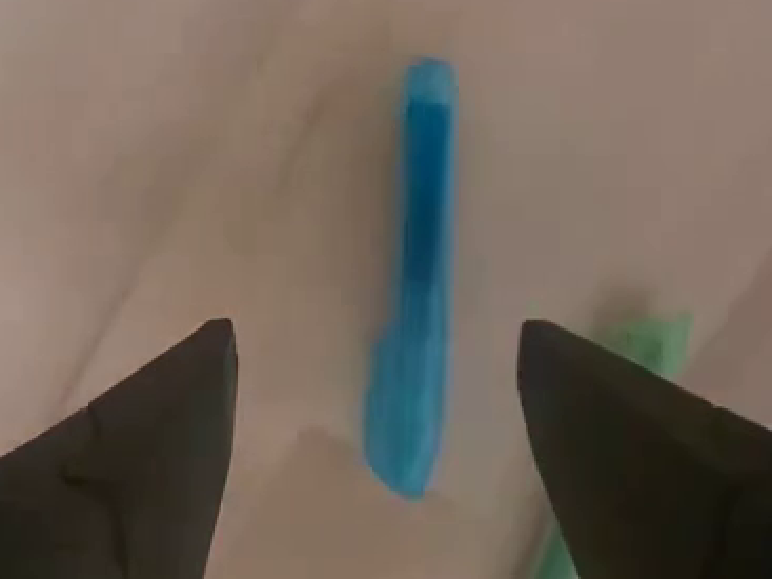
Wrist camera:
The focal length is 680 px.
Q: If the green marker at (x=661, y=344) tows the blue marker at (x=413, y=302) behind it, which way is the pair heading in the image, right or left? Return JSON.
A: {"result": "right"}
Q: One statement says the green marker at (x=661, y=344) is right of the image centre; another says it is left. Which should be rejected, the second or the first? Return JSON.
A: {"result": "the second"}
